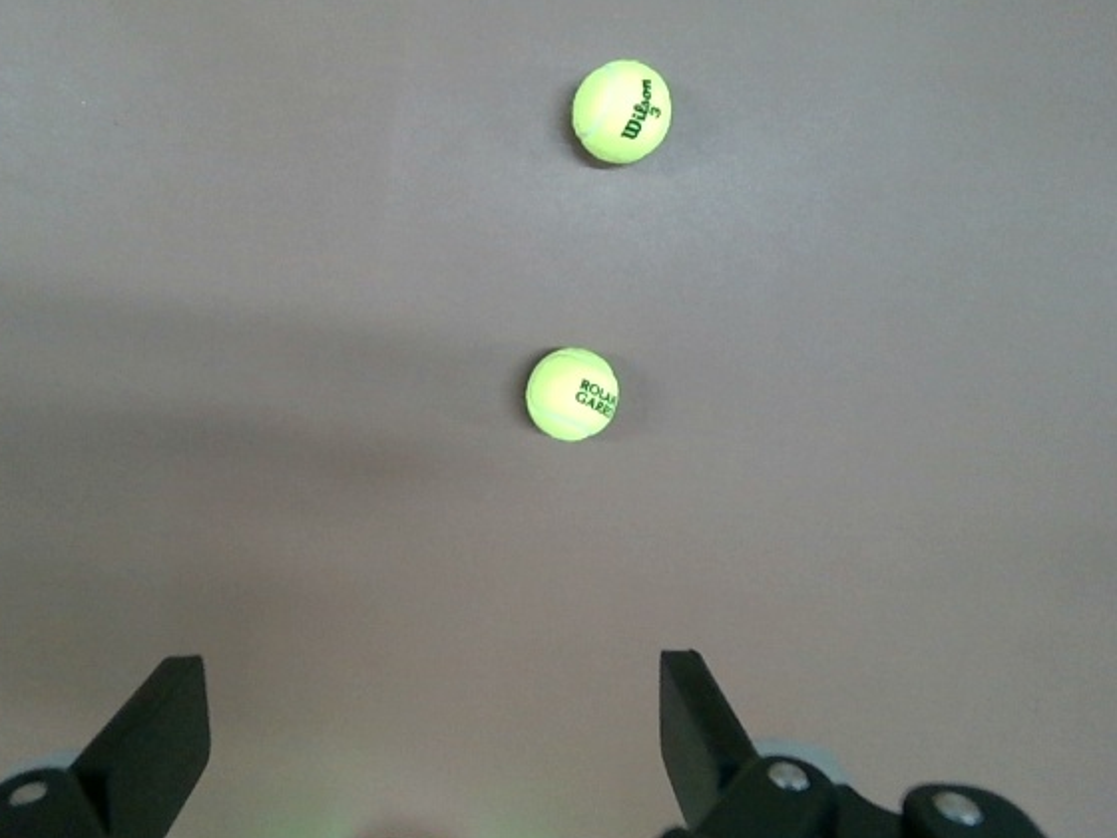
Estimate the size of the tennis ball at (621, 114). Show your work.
True size ~ 6.6 cm
Edge pixels: (621, 60), (621, 162)
Size in the image = 162 - 60 = 102 px
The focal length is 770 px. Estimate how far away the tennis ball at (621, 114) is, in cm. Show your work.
Distance = focal length * true size / size in the image = 770 * 6.6 / 102 = 49.8 cm
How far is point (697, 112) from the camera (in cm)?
56.6
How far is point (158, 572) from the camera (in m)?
0.650
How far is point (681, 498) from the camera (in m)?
0.625
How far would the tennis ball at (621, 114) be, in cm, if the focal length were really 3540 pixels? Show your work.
Distance = focal length * true size / size in the image = 3540 * 6.6 / 102 = 229.1 cm
